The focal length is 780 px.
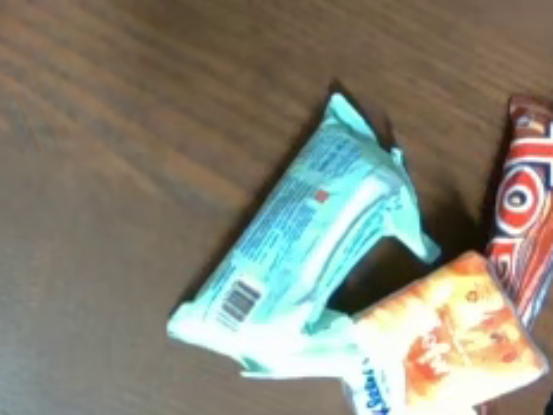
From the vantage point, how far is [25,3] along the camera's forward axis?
0.33 metres

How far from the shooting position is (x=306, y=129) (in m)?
0.36

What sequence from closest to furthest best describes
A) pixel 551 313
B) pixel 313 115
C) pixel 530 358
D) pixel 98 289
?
pixel 530 358, pixel 98 289, pixel 313 115, pixel 551 313

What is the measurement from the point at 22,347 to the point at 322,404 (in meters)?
0.14

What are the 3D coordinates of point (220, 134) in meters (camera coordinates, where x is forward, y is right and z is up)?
(0.351, -0.026, 0.033)

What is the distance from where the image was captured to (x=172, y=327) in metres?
0.34

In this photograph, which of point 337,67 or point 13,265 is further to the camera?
point 337,67

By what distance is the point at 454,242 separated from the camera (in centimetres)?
38.2

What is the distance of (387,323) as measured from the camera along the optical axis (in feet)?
1.07

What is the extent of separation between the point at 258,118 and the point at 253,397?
4.91 inches

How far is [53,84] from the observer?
331 mm

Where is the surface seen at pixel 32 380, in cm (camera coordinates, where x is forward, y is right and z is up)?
(32.8, -10.5, -7.4)

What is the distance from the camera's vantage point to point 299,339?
322mm

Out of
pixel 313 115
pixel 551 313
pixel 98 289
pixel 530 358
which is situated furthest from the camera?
pixel 551 313

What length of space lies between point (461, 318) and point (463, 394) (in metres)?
0.03

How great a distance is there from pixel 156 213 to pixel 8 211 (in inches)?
2.54

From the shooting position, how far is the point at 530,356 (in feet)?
1.02

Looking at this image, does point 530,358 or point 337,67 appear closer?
point 530,358

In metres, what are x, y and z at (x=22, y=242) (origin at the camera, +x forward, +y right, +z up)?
(0.327, -0.110, -0.015)

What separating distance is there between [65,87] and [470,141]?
0.637 ft

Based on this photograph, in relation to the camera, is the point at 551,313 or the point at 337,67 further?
the point at 551,313

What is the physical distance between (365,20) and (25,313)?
20.7 cm

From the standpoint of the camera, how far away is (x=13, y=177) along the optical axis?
1.069 ft
